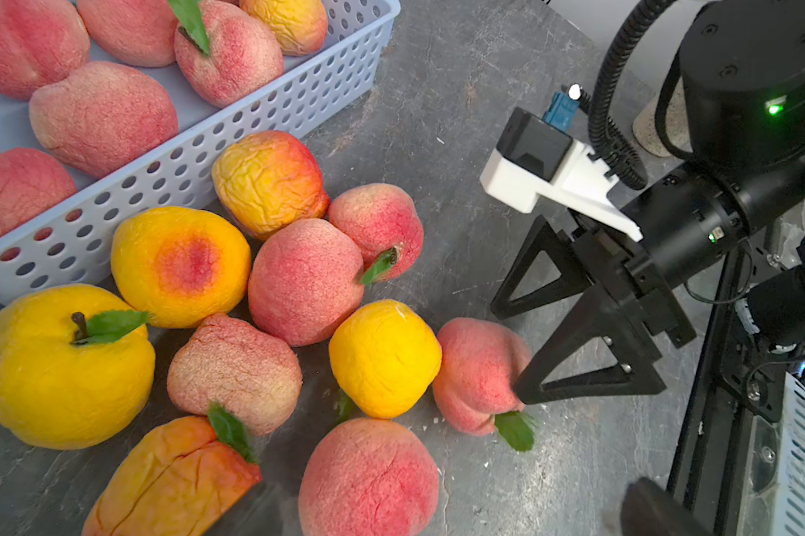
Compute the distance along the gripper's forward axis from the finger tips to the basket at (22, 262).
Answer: 121 millimetres
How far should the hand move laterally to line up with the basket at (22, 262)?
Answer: left by 209 millimetres
